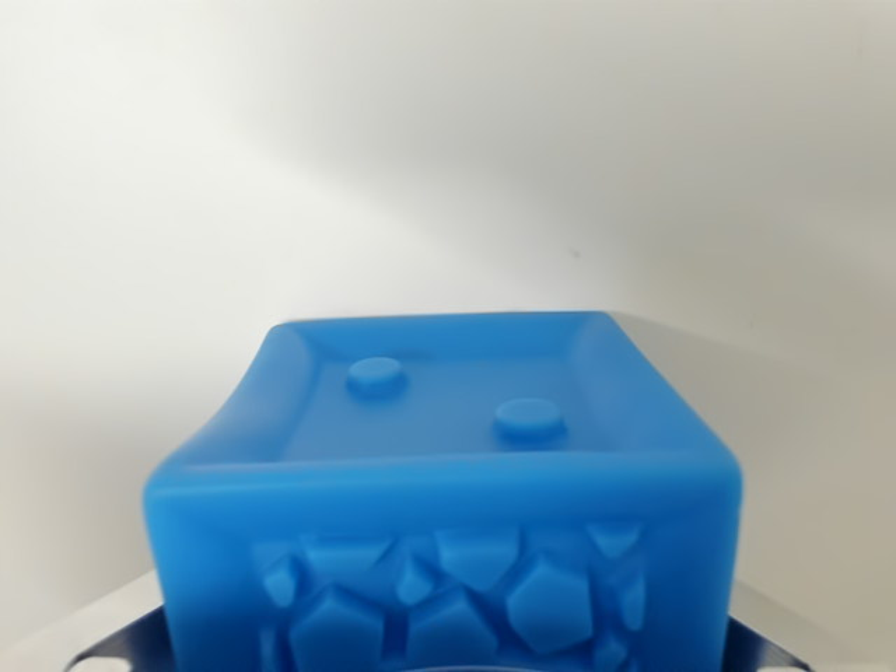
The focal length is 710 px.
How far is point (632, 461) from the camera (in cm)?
6.9
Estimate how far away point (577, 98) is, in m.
0.10
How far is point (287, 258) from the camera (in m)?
0.11
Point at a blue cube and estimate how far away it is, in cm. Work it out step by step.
Pixel: (412, 493)
Edge pixels: (146, 492), (739, 492)
Apparent size = 739 − 146 = 593 px
Physical size ≈ 5.6 cm
Depth = focal length × physical size ÷ apparent size = 710 × 5.6 ÷ 593 = 6.7 cm
